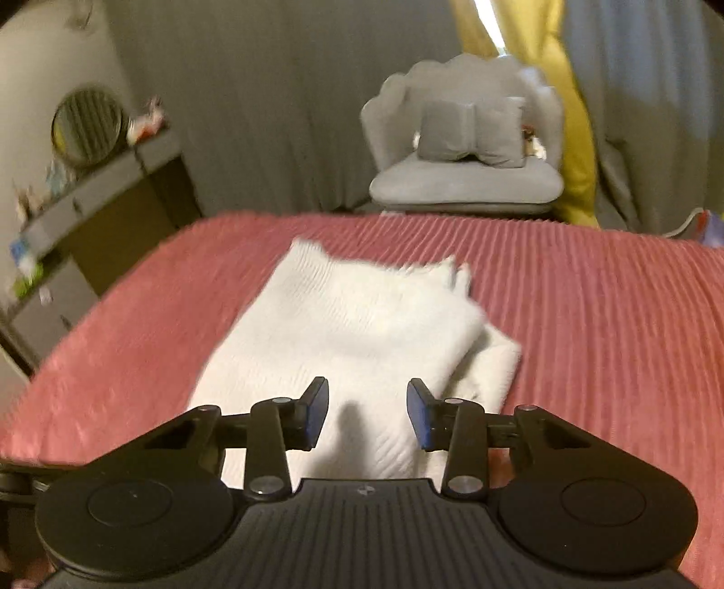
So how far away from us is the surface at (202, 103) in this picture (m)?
1.133 m
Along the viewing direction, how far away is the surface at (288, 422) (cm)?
9.4 cm
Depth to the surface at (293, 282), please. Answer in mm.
308 mm
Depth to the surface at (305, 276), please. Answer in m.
0.313 m
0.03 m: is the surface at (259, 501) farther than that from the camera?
yes
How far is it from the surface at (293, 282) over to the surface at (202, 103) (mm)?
1343 mm
